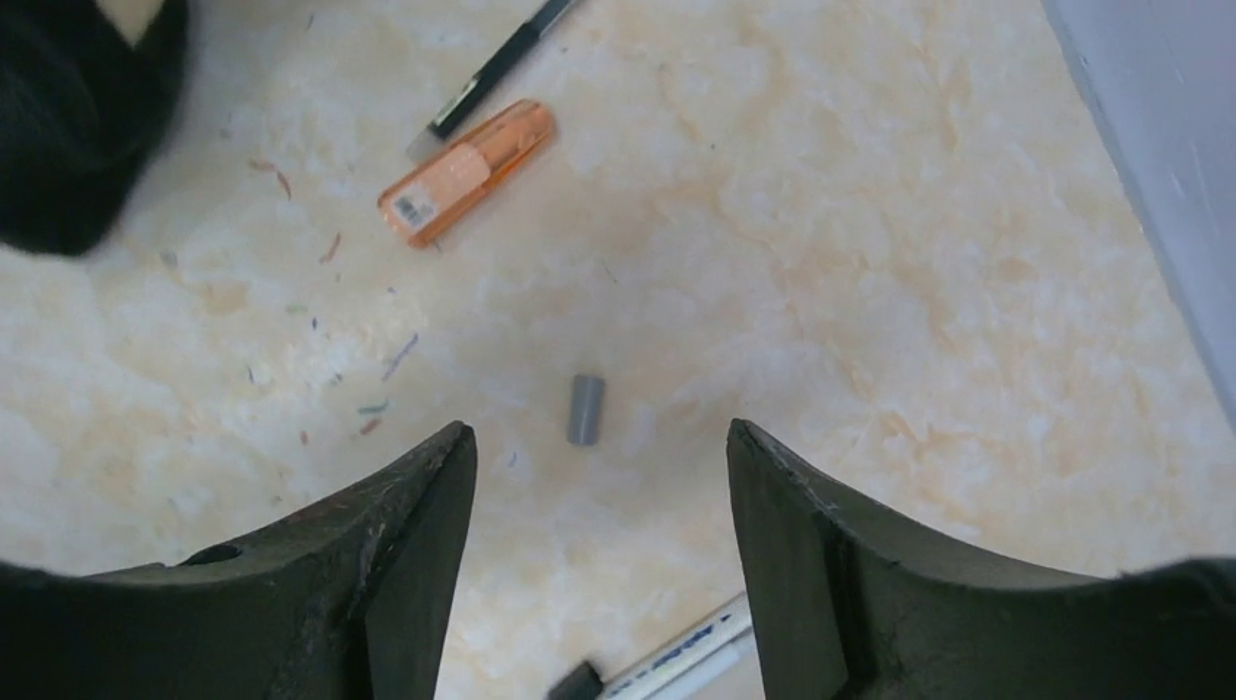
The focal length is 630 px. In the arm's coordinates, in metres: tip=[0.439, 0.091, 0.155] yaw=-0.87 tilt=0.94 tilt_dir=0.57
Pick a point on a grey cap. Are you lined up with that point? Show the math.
Grey cap: pixel (585, 409)
Going straight down, the gripper lands at: (552, 418)
Offset right in the picture ≈ 0.015 m
Offset up in the picture ≈ 0.003 m
Picture right, in the arm's axes = (cos(yaw), sin(yaw)) = (cos(-0.87), sin(-0.87)) = (0.645, -0.764)
Picture up, in the arm's axes = (-sin(yaw), cos(yaw)) = (0.764, 0.645)
Move = offset right · picture right + offset up · picture up = 0.015 · (0.645, -0.764) + 0.003 · (0.764, 0.645) = (0.012, -0.010) m
Target = tip + move = (0.439, 0.091) + (0.012, -0.010) = (0.451, 0.081) m
Length of the move = √(0.012² + (-0.010)²) = 0.016 m
Lined up (within 0.02 m)? 0.016 < 0.02, so yes
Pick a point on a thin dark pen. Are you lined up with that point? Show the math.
Thin dark pen: pixel (497, 66)
Going straight down, the gripper lands at: (552, 418)
Offset right in the picture ≈ -0.027 m
Offset up in the picture ≈ 0.157 m
Picture right, in the arm's axes = (cos(yaw), sin(yaw)) = (cos(-0.87), sin(-0.87)) = (0.645, -0.764)
Picture up, in the arm's axes = (-sin(yaw), cos(yaw)) = (0.764, 0.645)
Move = offset right · picture right + offset up · picture up = -0.027 · (0.645, -0.764) + 0.157 · (0.764, 0.645) = (0.103, 0.122) m
Target = tip + move = (0.439, 0.091) + (0.103, 0.122) = (0.542, 0.213) m
Length of the move = √(0.103² + 0.122²) = 0.160 m
Lined up (within 0.02 m)? 0.160 ≥ 0.02, so no
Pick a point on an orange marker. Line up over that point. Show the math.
Orange marker: pixel (465, 171)
Going straight down, the gripper lands at: (552, 418)
Offset right in the picture ≈ -0.039 m
Offset up in the picture ≈ 0.105 m
Picture right, in the arm's axes = (cos(yaw), sin(yaw)) = (cos(-0.87), sin(-0.87)) = (0.645, -0.764)
Picture up, in the arm's axes = (-sin(yaw), cos(yaw)) = (0.764, 0.645)
Move = offset right · picture right + offset up · picture up = -0.039 · (0.645, -0.764) + 0.105 · (0.764, 0.645) = (0.055, 0.098) m
Target = tip + move = (0.439, 0.091) + (0.055, 0.098) = (0.494, 0.189) m
Length of the move = √(0.055² + 0.098²) = 0.112 m
Lined up already (within 0.02 m)? 0.112 ≥ 0.02, so no
